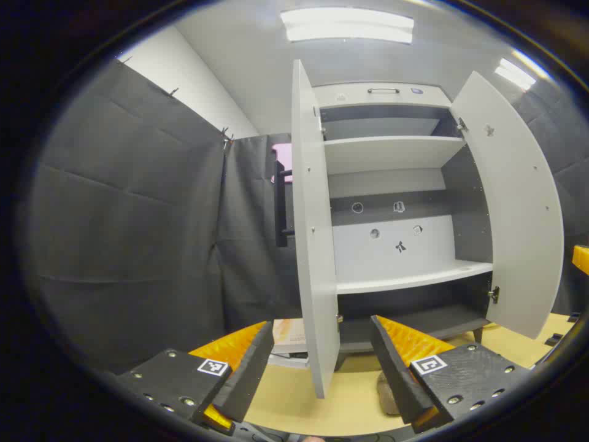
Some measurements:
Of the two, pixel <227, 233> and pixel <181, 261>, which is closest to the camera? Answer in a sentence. Comparing pixel <227, 233> with pixel <181, 261>, the nearer to the camera is pixel <181, 261>.
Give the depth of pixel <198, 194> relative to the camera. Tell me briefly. The range from the camera to pixel <198, 194> is 47.5 inches.
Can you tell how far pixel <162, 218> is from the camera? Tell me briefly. The photo places pixel <162, 218> at a depth of 36.1 inches.
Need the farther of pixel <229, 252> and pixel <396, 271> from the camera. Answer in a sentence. Measured from the camera, the farther of pixel <229, 252> and pixel <396, 271> is pixel <229, 252>.
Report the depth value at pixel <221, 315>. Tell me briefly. Pixel <221, 315> sits 44.2 inches from the camera.
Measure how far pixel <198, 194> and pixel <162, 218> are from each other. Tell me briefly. The distance separating pixel <198, 194> and pixel <162, 218> is roughly 14.0 inches.
